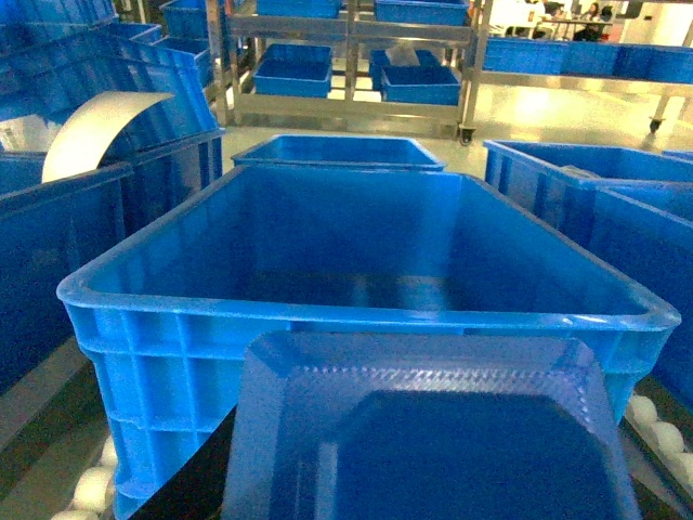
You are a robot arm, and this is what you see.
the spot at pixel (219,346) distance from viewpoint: 214 millimeters
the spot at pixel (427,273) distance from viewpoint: 641 millimeters
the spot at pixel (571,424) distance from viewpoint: 63 millimeters
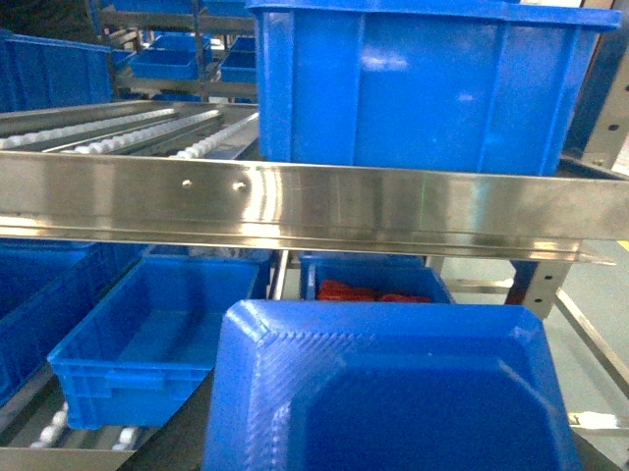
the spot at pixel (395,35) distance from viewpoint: 364 millimeters
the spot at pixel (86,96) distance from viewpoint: 1083 millimeters
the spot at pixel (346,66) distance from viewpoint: 376 millimeters
